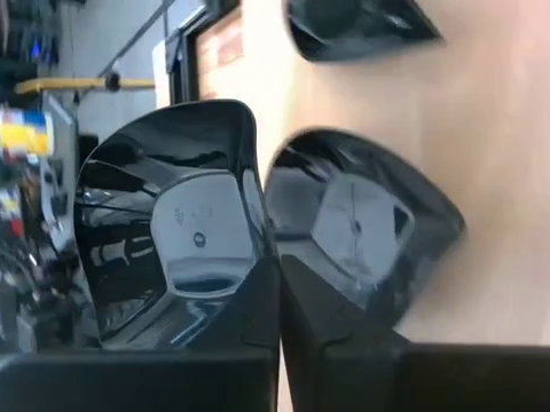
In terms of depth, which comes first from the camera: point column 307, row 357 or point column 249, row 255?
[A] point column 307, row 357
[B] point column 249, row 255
[A]
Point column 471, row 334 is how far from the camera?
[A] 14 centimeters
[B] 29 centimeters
[A]
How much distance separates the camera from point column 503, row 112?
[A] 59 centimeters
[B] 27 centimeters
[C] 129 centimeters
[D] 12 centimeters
[D]
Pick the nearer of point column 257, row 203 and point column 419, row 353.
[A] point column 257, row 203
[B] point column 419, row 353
[B]
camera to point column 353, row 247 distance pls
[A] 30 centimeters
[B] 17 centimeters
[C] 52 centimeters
[B]
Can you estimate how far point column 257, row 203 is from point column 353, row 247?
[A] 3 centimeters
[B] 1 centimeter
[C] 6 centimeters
[C]
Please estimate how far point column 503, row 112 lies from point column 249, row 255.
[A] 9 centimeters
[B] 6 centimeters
[A]
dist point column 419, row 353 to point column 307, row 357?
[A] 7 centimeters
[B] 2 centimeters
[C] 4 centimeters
[C]
